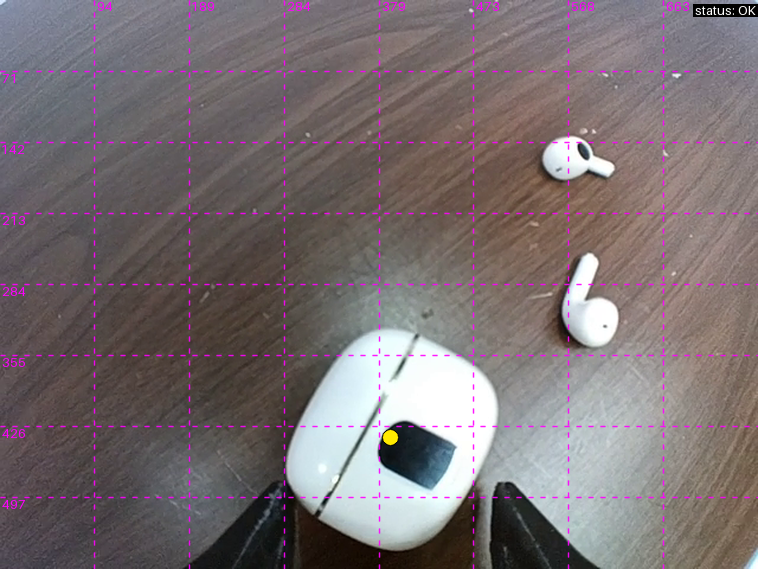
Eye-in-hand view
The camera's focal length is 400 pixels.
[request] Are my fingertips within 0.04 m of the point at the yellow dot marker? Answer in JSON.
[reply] {"estimate": true}
